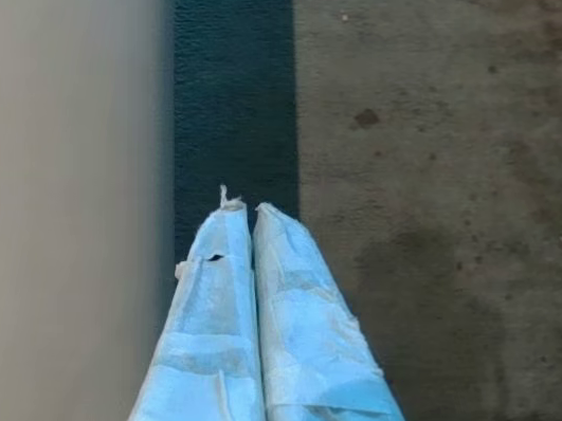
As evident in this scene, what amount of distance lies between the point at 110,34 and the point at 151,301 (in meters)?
0.10

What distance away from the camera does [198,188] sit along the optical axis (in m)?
0.69

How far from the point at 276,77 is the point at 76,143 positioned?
0.51m

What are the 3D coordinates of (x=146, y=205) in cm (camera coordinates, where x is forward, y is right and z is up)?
(23.5, -4.7, 0.1)

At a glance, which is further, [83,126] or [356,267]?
[356,267]

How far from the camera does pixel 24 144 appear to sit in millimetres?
224

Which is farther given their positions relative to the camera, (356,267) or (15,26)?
(356,267)

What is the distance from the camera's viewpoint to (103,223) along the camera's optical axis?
0.742ft

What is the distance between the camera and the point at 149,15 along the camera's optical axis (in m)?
0.25

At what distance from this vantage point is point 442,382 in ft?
2.21

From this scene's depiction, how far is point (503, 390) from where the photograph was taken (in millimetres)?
677

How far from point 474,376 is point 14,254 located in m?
0.55

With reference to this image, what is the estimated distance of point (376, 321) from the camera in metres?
0.68

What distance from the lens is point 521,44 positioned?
75.8 centimetres

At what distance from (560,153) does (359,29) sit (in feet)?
0.78

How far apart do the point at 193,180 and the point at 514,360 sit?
0.36 meters

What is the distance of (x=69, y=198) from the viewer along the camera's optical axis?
0.22 metres

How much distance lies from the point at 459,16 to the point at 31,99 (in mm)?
615

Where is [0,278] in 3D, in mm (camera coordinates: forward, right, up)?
(213, -91, -22)

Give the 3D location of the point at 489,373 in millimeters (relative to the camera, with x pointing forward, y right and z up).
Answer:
(679, 197, -158)
